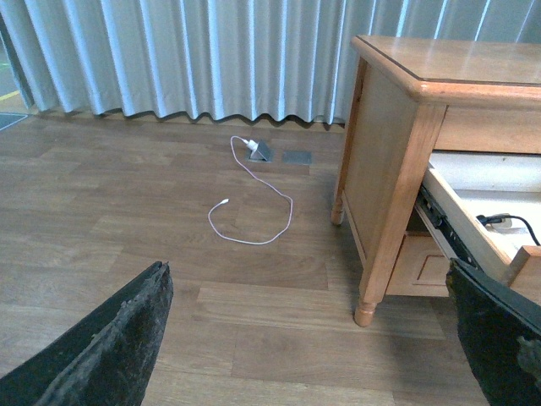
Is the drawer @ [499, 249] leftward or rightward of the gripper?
right
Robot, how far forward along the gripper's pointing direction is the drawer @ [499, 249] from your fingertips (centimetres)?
19.9 cm
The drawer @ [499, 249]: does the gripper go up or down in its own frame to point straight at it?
down
